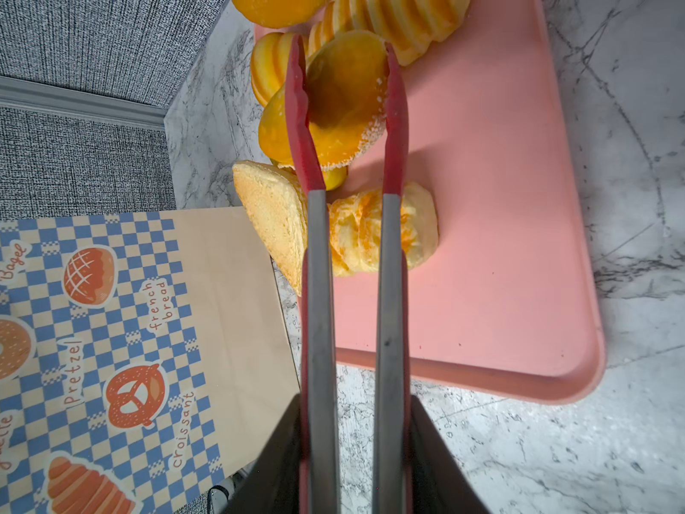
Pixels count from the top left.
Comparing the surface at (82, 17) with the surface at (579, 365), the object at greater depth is the surface at (82, 17).
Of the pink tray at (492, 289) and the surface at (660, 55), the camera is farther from the pink tray at (492, 289).
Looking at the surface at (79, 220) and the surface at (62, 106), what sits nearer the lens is the surface at (79, 220).
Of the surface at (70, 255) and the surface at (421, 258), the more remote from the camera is the surface at (70, 255).
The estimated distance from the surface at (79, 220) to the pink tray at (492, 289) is 14 inches.
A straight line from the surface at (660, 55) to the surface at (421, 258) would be 6 inches long.
